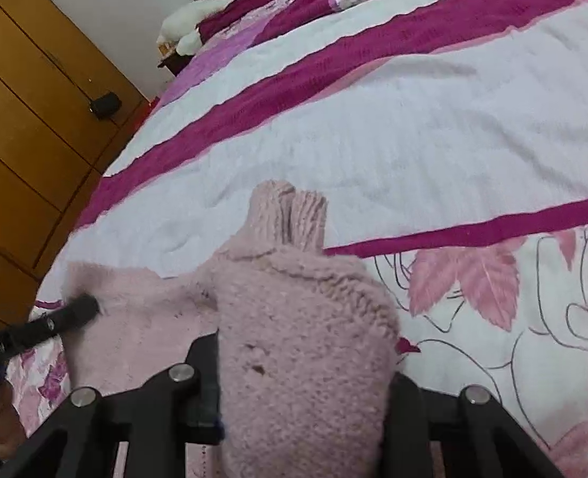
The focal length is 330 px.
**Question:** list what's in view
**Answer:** A fuzzy pink cloth item, black gripper parts, a white bed cover with magenta stripes and leaf prints, a brown wooden panel, and something white and fluffy at the back.

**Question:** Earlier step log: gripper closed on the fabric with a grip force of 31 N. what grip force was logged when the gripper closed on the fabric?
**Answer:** 31 N

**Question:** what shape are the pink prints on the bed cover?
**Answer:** leaf or petal shaped

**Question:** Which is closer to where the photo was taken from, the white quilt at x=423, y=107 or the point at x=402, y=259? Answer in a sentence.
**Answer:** When the white quilt at x=423, y=107 and the point at x=402, y=259 are compared by distance to the camera, the closer is the point at x=402, y=259.

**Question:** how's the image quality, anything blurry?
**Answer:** Lighting is soft and even, but the image is a bit soft overall and the dark gripper part at the left edge is blurry.

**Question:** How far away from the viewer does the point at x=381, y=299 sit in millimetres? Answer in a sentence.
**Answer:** From where the picture was taken, the point at x=381, y=299 is about 82 mm away.

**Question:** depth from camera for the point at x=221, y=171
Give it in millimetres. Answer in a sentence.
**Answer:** Measured from the camera, the point at x=221, y=171 is 357 mm away.

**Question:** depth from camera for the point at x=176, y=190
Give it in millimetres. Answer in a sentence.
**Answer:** The photo places the point at x=176, y=190 at a depth of 402 mm.

